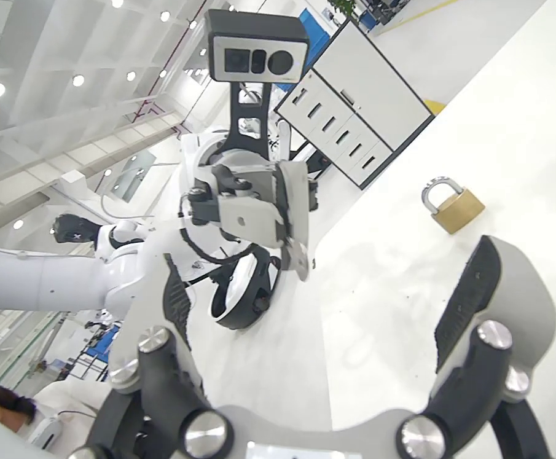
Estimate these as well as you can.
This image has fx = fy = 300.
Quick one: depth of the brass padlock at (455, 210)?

about 11.0 inches

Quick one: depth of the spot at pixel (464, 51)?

about 89.7 inches

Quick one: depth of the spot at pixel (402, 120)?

about 82.5 inches

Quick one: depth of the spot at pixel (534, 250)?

about 8.1 inches

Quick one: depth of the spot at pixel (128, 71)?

about 209.2 inches

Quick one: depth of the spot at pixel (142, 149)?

about 236.0 inches

